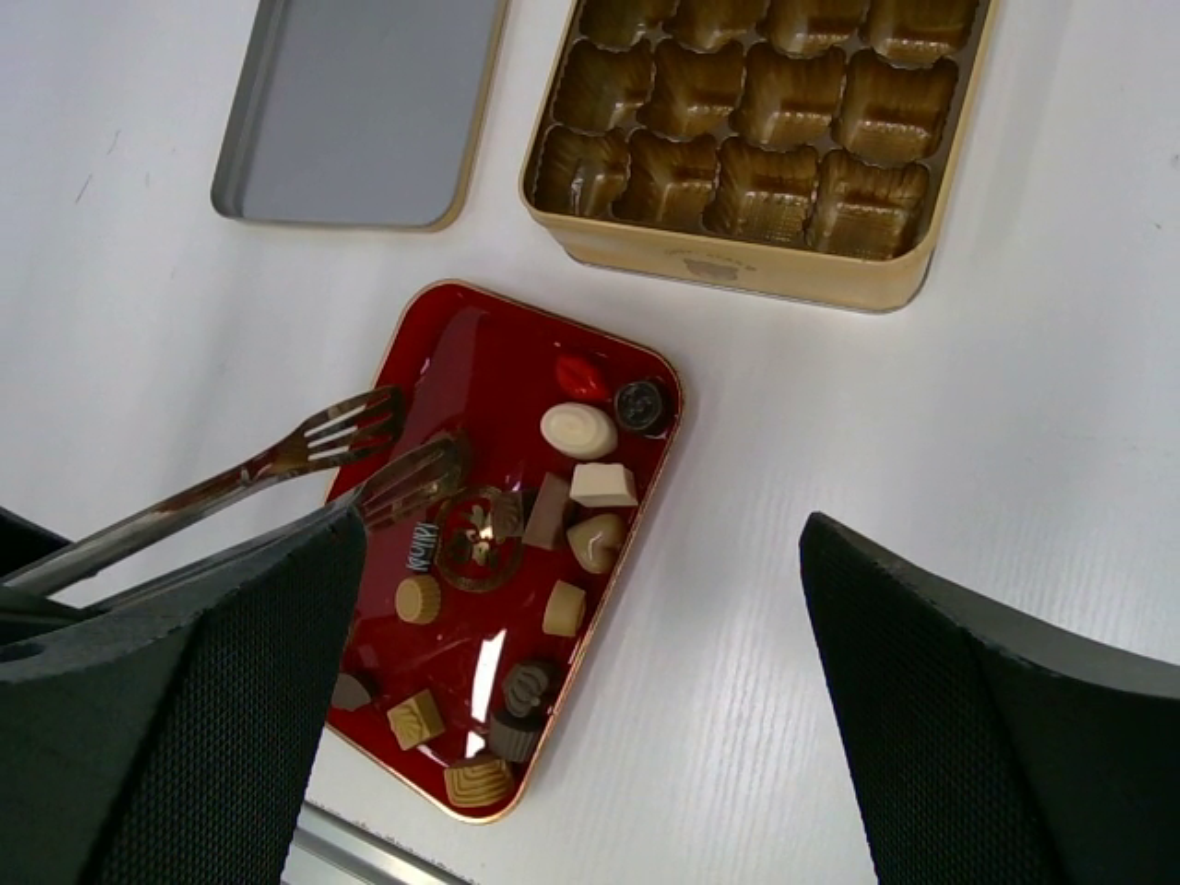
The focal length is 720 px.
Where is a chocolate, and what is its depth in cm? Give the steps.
Location: (513, 736)
Edge pixels: (489, 734), (538, 739)
Size in pixels = sqrt((538 - 489)^2 + (739 - 734)^2) = 49 px
Physical size ≈ 2.4 cm
Distance = focal length * physical size / size in pixels = 720 * 2.4 / 49 = 35.3 cm
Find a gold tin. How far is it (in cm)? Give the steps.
Location: (793, 176)
Edge pixels: (549, 90), (958, 160)
Size in pixels = sqrt((958 - 549)^2 + (160 - 90)^2) = 415 px
Physical size ≈ 18.0 cm
Distance = focal length * physical size / size in pixels = 720 * 18.0 / 415 = 31.2 cm
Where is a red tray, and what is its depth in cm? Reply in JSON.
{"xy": [472, 354], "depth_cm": 39.0}
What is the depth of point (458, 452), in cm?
37.4
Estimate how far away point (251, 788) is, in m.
0.102
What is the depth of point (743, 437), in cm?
33.6
